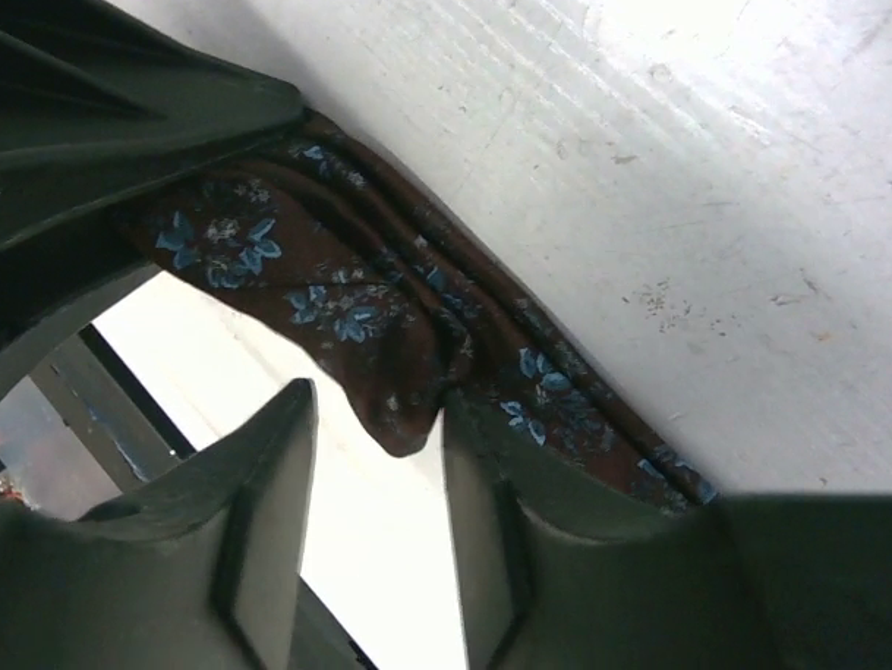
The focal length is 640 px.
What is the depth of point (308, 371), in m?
0.222
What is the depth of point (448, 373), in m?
0.148
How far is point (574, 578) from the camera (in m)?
0.049
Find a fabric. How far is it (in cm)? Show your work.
Pixel: (300, 230)
Endpoints: (360, 421), (491, 260)
Span in the image = √((491 − 360)² + (421 − 260)²) = 208 px
Real span ≈ 5.0 cm
Depth = focal length × real span / span in the image = 640 × 5.0 / 208 = 15.4 cm
